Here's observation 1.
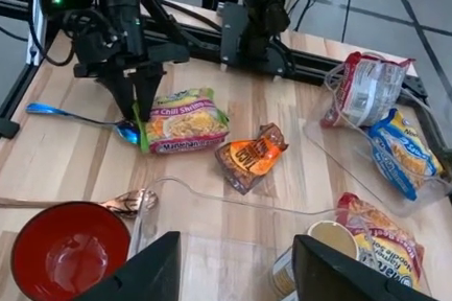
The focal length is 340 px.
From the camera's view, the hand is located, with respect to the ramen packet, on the left.
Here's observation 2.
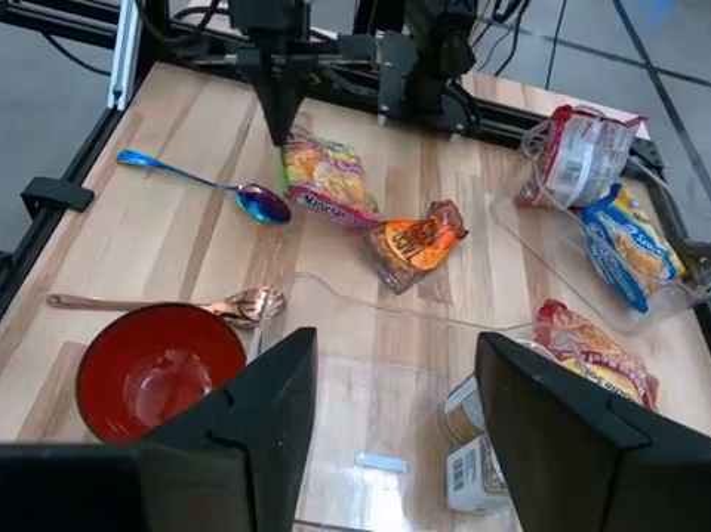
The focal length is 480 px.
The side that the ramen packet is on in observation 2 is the right.
